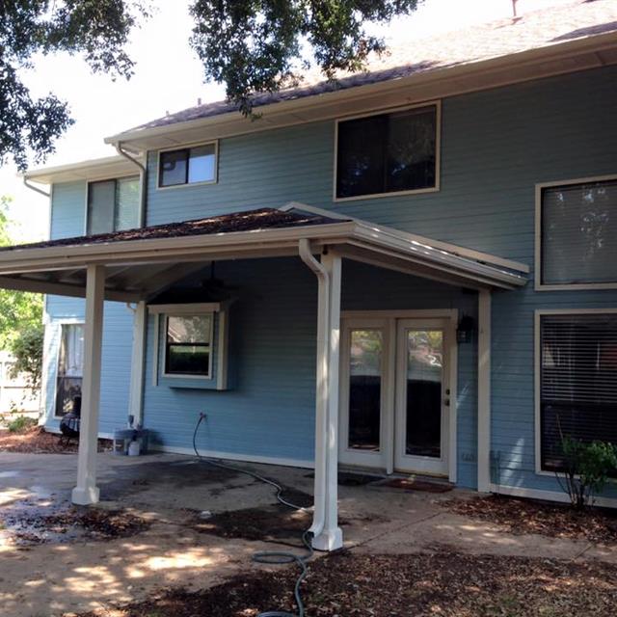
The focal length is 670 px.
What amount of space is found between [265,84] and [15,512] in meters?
5.60

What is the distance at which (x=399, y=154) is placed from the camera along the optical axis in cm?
862

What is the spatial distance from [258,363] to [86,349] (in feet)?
9.79

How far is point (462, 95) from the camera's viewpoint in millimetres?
8133

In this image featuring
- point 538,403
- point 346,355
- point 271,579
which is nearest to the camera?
point 271,579

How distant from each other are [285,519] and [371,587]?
1914mm

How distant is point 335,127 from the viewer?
9.09 metres

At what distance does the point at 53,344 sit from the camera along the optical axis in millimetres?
12391

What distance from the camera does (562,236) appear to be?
24.4 ft

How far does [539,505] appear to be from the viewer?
23.4 feet

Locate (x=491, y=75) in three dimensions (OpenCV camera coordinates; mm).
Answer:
(2137, -2724, 7797)

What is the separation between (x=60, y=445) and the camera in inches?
441

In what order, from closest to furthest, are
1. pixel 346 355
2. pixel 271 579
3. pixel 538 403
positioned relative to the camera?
pixel 271 579 < pixel 538 403 < pixel 346 355

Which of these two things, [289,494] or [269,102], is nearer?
[289,494]

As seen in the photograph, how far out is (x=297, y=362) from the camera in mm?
9227

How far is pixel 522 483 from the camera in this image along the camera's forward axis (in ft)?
24.3

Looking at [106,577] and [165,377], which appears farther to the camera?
[165,377]

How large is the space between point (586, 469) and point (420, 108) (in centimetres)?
472

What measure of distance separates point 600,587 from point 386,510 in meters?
2.49

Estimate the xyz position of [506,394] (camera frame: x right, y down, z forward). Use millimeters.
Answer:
(2260, 984, 7602)

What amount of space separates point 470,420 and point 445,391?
49 cm

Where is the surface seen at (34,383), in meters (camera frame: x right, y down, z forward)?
(-5.84, 1.59, 14.20)

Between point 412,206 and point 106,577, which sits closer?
point 106,577
